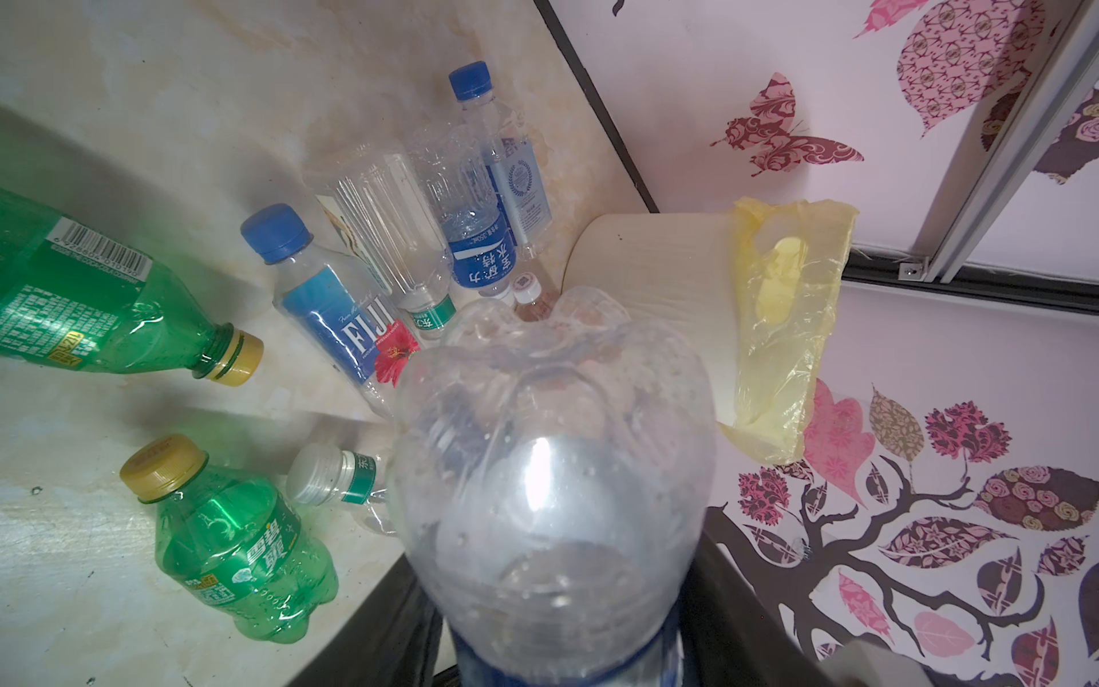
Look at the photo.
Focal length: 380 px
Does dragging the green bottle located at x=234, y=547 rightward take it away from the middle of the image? no
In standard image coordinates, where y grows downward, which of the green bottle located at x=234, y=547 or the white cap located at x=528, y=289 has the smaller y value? the white cap
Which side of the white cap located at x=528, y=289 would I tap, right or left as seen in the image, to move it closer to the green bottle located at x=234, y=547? right
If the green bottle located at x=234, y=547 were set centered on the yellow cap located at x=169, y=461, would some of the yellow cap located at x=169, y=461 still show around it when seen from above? no
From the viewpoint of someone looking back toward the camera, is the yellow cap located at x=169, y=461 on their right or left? right
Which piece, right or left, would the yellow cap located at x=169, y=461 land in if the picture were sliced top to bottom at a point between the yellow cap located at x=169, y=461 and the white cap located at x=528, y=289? left
